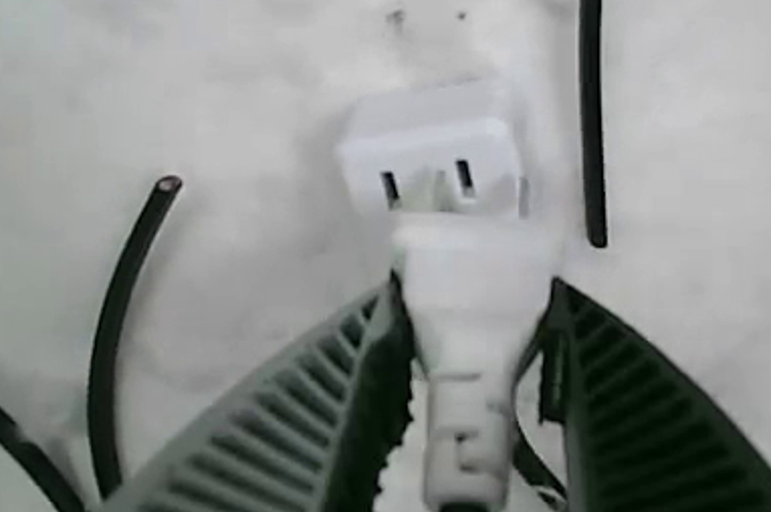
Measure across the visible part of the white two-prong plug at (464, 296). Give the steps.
True span ≈ 2.1 cm
Edges: (408, 311), (556, 273)
Apparent span = √((556 - 408)² + (311 - 273)²) = 153 px
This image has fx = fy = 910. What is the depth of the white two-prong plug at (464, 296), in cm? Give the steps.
Depth = focal length × true span / apparent span = 910 × 2.1 / 153 = 12.5 cm
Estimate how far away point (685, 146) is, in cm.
17.5
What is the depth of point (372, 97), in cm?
17.0
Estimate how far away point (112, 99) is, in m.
0.171
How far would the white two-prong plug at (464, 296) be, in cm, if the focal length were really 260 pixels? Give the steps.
Depth = focal length × true span / apparent span = 260 × 2.1 / 153 = 3.6 cm
